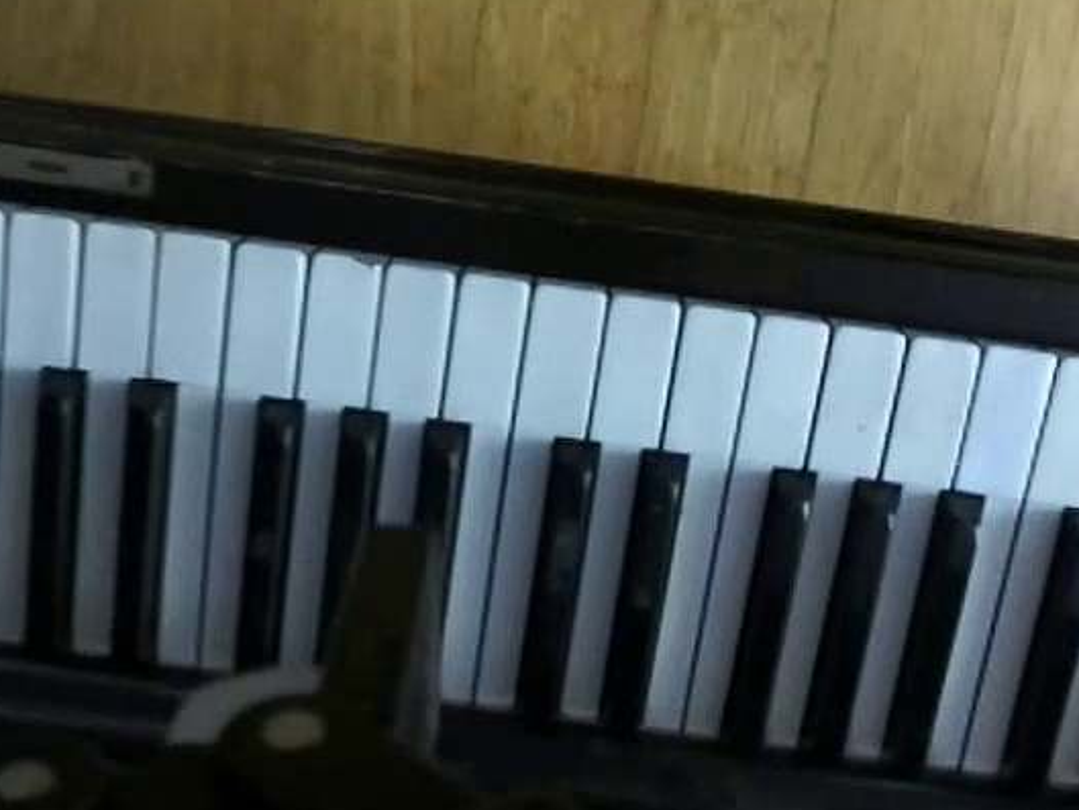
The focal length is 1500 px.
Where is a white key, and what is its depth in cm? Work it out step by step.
Pixel: (780, 392)
Edge pixels: (713, 734), (796, 318)
Span in the image = √((796 - 713)² + (734 - 318)²) = 424 px
Actual span ≈ 14.3 cm
Depth = focal length · actual span / span in the image = 1500 · 14.3 / 424 = 50.6 cm
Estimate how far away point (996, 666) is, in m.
0.49
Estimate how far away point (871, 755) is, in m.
0.50
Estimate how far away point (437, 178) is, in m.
0.50
